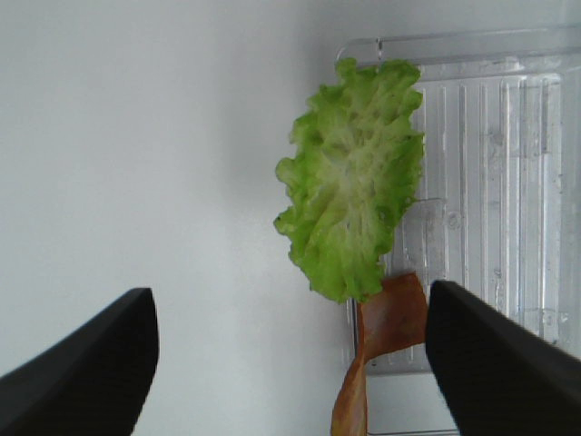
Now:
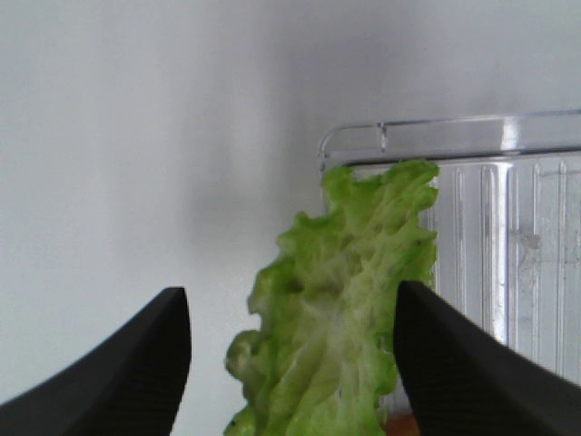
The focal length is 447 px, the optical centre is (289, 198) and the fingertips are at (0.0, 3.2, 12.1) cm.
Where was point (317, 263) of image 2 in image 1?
[332, 128]
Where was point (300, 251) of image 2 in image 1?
[321, 115]
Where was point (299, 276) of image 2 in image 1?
[320, 131]
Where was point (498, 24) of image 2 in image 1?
out of view
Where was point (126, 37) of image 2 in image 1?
out of view
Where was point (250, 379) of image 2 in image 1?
[290, 184]
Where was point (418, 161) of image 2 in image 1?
[402, 60]
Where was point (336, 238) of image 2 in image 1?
[345, 112]
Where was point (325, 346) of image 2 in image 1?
[337, 187]
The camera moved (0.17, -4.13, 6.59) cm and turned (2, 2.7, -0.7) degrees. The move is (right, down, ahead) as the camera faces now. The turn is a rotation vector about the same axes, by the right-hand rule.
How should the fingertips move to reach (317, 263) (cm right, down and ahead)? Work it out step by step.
Match in image 1: (332, 128)
Lens distortion: small
Without the rotation = (332, 128) rotated by (-2, -2.7, 0.7) degrees = (311, 145)
Disparity in y = 145 − 263 = -118 px
Pixels from centre = 145 − 198 = -53 px
Depth = (focal length × move down − pixels from centre × move ahead) / disparity = (447 × (-4.13) − (-53) × 6.59) / (-118) = (-1846.11 − (-349.27)) / (-118) = -1496.84 / (-118) = 12.7 cm
Right of the camera = (x − centre x) × depth / focal length = (317 − 289) × 12.7 / 447 = 0.8 cm
Down from the camera = (y − centre y) × depth / focal length = (263 − 198) × 12.7 / 447 = 1.8 cm
From the fingertips = (right, down, depth) − fingertips = (0.8, 1.8, 12.7) − (0.0, 3.2, 12.1) = (0.8, -1.4, 0.6) cm
Would the fingertips close on that exact spot? maybe
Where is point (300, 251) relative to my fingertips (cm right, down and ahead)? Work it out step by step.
Match in image 1: (321, 115)
Lens distortion: small
Without the rotation = (321, 115) rotated by (-2, -2.7, 0.7) degrees = (301, 131)
Disparity in y = 131 − 251 = -120 px
Pixels from centre = 131 − 198 = -67 px
Depth = (focal length × move down − pixels from centre × move ahead) / disparity = (447 × (-4.13) − (-67) × 6.59) / (-120) = (-1846.11 − (-441.53)) / (-120) = -1404.58 / (-120) = 11.7 cm
Right of the camera = (x − centre x) × depth / focal length = (300 − 289) × 11.7 / 447 = 0.3 cm
Down from the camera = (y − centre y) × depth / focal length = (251 − 198) × 11.7 / 447 = 1.4 cm
From the fingertips = (right, down, depth) − fingertips = (0.3, 1.4, 11.7) − (0.0, 3.2, 12.1) = (0.3, -1.8, -0.4) cm
Would the fingertips close on that exact spot? maybe
